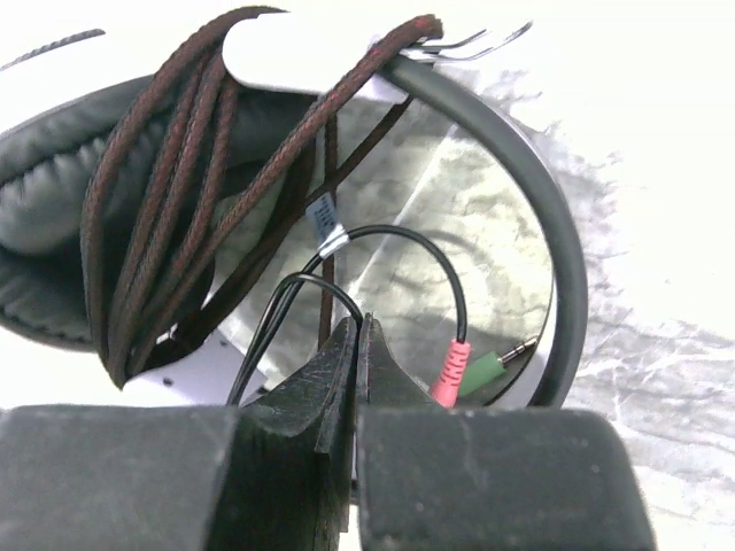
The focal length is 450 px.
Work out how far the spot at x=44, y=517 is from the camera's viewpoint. Around 2.9 centimetres
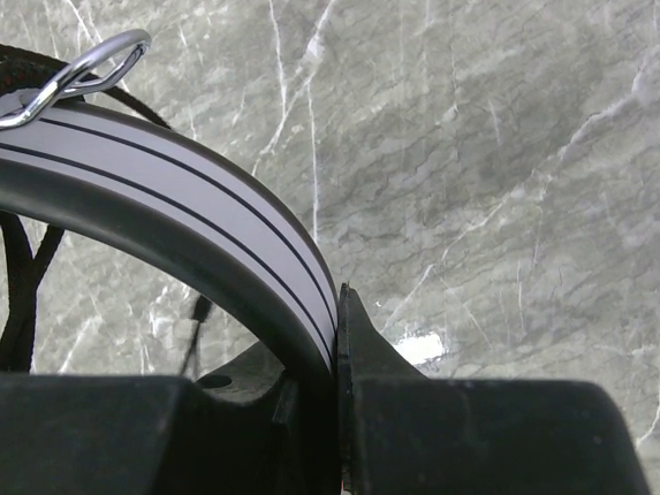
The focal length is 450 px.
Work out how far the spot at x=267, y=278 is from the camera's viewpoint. Around 8.4 centimetres
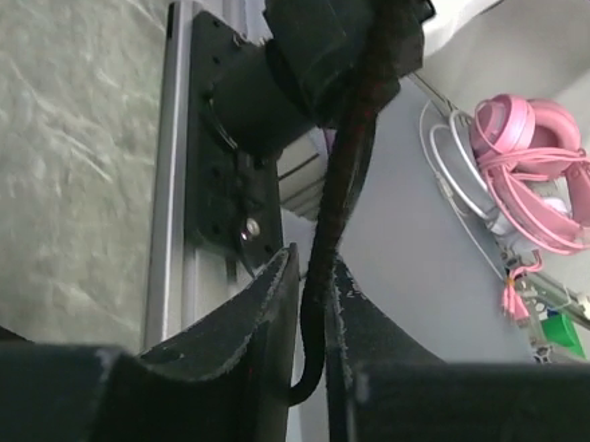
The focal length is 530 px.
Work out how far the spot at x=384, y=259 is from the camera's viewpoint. Around 45.0 centimetres
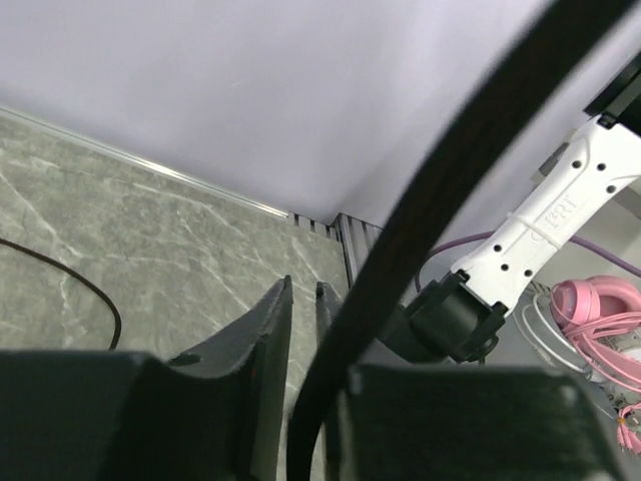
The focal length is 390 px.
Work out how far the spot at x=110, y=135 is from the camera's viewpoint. Around 56.7 centimetres
